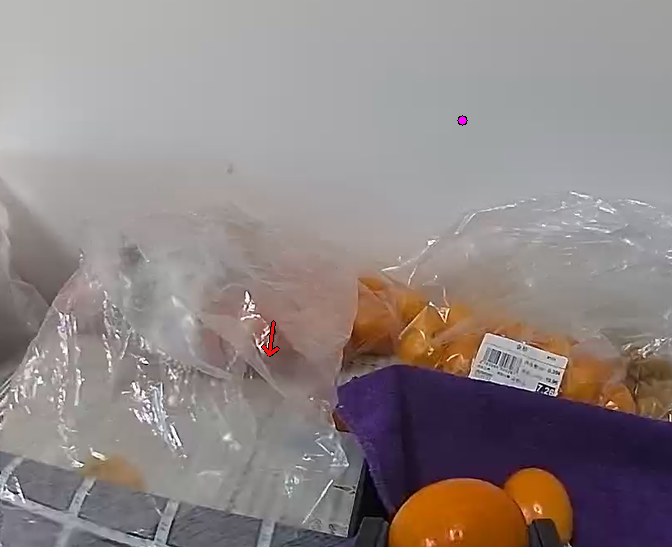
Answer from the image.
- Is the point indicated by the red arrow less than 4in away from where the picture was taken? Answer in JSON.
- {"answer": false}
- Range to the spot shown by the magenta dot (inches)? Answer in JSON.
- {"answer_in": 14.6}
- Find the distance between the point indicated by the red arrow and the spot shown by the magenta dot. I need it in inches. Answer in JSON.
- {"answer_in": 9.2}
